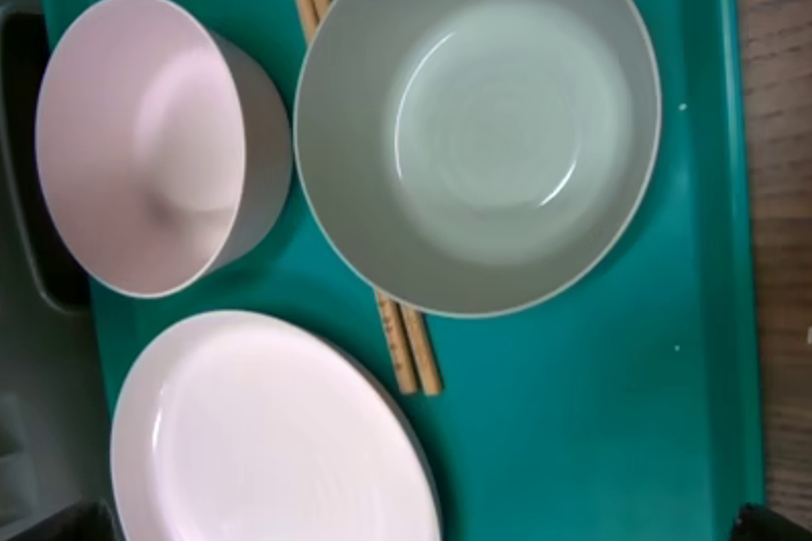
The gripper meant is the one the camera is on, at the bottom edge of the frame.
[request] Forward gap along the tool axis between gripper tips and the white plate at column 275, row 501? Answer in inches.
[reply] Still 7.0 inches.
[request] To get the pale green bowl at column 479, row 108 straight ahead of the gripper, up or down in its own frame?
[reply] Move the gripper up.
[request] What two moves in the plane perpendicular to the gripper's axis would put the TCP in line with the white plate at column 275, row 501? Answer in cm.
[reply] You'd move 7.0 centimetres left and 15.2 centimetres down.
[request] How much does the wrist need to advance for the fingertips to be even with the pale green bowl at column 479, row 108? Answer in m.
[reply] About 0.179 metres.
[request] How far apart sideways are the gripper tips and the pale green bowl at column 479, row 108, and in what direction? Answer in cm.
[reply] Estimate: 2.2 centimetres right.
